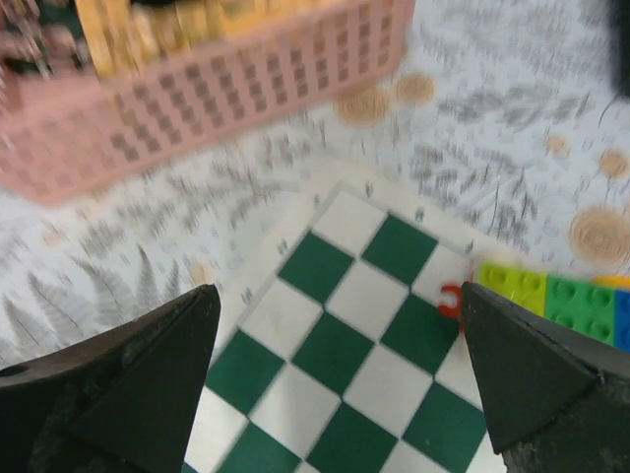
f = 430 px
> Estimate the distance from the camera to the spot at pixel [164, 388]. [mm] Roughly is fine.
Its depth is about 108 millimetres.
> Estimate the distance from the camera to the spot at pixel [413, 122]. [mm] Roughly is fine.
Its depth is about 296 millimetres.
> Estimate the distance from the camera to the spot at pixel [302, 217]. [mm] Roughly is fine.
Its depth is about 279 millimetres.
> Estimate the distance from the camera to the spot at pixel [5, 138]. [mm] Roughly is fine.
Its depth is about 227 millimetres.
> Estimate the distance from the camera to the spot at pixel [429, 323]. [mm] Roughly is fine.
Its depth is about 244 millimetres.
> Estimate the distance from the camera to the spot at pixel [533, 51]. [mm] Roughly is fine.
Its depth is about 308 millimetres.
